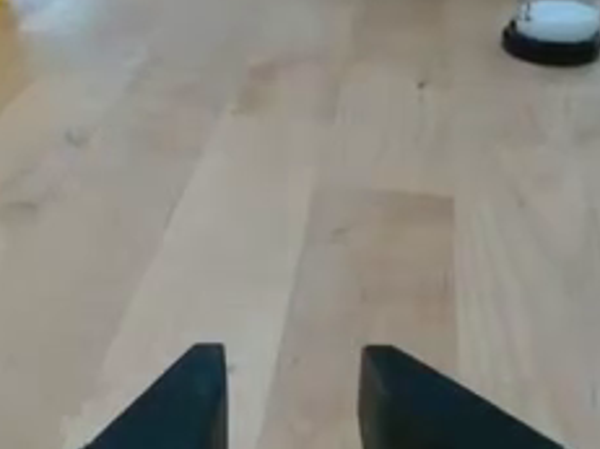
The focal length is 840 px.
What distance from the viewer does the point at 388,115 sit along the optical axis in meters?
0.35

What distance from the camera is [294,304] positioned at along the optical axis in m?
0.25

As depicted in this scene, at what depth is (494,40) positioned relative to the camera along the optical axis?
42.6 cm

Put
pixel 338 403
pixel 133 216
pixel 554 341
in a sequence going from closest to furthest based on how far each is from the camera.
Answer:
pixel 338 403, pixel 554 341, pixel 133 216

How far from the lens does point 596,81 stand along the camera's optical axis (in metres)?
0.39

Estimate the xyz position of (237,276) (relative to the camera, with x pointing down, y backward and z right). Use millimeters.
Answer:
(16, -260, -20)

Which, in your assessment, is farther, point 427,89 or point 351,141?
point 427,89

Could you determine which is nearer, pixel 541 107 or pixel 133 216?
pixel 133 216

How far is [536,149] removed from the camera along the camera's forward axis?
33.2cm

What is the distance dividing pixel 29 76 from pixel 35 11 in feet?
0.29

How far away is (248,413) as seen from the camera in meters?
0.21

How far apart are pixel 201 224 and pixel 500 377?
0.11m

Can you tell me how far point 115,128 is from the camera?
340 mm

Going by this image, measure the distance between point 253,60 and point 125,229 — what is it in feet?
0.48

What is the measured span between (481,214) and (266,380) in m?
0.11

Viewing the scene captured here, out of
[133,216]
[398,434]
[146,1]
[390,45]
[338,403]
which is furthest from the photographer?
[146,1]

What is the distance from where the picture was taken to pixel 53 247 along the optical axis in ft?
0.89

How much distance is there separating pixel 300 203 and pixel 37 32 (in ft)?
0.69

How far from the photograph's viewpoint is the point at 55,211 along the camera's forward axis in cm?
28.8

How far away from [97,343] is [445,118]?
0.607 feet

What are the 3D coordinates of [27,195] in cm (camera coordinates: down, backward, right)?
(-1.0, -29.6, -9.9)

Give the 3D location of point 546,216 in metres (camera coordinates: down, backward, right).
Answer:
(-0.003, -0.294, 0.082)

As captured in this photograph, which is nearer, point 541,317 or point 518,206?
point 541,317
